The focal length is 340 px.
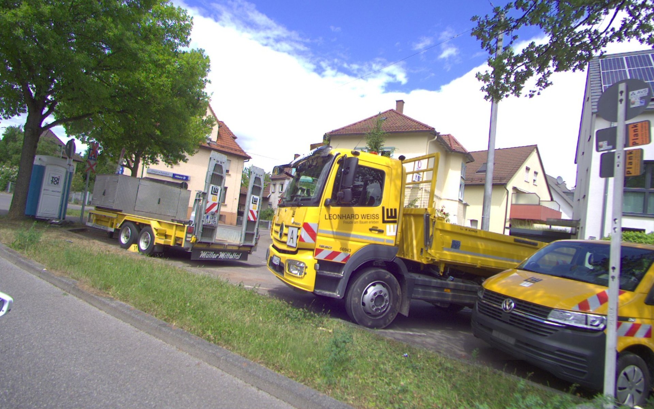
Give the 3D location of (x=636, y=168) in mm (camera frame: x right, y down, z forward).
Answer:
(2870, -400, 3134)

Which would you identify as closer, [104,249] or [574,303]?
[574,303]

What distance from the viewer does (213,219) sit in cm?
847

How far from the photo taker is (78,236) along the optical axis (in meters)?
9.79

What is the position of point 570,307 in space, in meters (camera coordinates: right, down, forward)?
(2.68, 1.00, 3.72)

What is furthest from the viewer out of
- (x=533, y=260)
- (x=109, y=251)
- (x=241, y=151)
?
(x=241, y=151)

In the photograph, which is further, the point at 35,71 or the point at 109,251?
the point at 35,71

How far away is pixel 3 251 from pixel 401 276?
716 cm

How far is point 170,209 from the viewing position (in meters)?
11.5

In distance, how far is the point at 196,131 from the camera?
20134mm

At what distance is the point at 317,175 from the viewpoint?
7.14m

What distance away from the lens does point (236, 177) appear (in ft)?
124

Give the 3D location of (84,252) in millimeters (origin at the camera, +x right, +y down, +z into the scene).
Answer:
(-5000, 769, 6885)

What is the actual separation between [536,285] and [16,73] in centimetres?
1409

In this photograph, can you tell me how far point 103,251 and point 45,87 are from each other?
4.82 m

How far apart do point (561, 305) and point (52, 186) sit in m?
14.9

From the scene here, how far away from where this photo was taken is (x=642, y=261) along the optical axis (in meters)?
5.53

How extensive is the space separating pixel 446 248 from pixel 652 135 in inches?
126

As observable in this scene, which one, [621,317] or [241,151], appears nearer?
[621,317]

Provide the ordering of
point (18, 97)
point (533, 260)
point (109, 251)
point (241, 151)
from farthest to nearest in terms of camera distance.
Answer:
point (241, 151)
point (18, 97)
point (109, 251)
point (533, 260)

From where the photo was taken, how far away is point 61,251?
6524 millimetres

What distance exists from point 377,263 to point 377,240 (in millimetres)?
1034

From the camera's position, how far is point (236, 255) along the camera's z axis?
9605 millimetres
